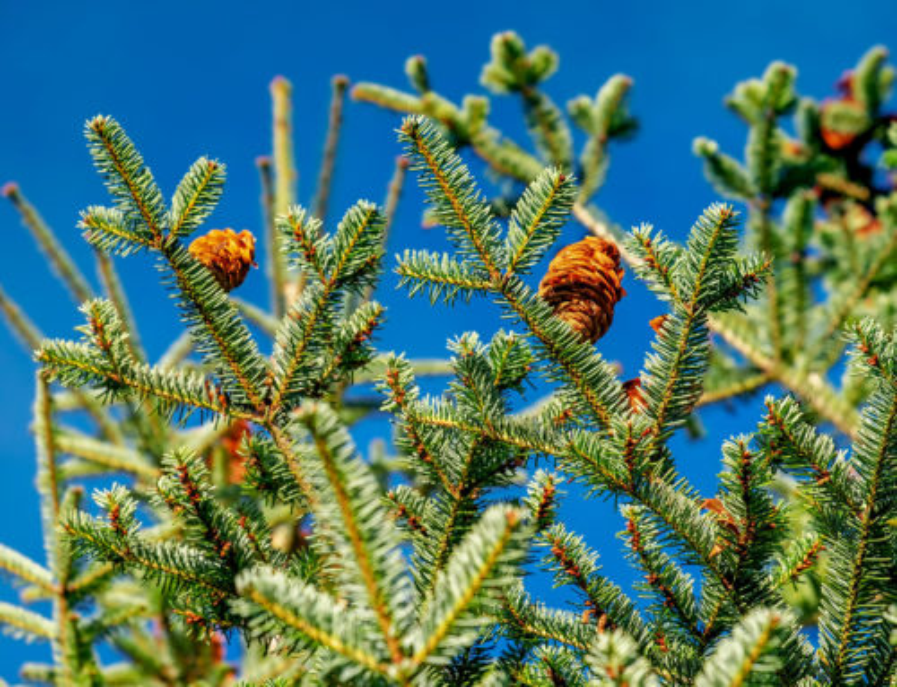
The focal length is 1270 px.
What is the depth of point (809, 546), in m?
0.522
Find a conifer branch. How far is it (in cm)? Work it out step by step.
Pixel: (282, 180)
Endpoints: (280, 316), (282, 78)
Span in the image = √((282 - 280)² + (316 - 78)²) = 238 px
Real span ≈ 20.9 cm
Distance from the camera = focal length × real span / span in the image = 1270 × 20.9 / 238 = 111.5 cm
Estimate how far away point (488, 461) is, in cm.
52.6
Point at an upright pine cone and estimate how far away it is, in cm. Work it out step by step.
Pixel: (585, 286)
Endpoints: (583, 336), (587, 237)
Span in the image = √((587 - 583)² + (336 - 237)²) = 99 px
Real span ≈ 4.5 cm
Distance from the camera = focal length × real span / span in the image = 1270 × 4.5 / 99 = 57.7 cm
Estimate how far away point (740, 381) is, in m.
1.065
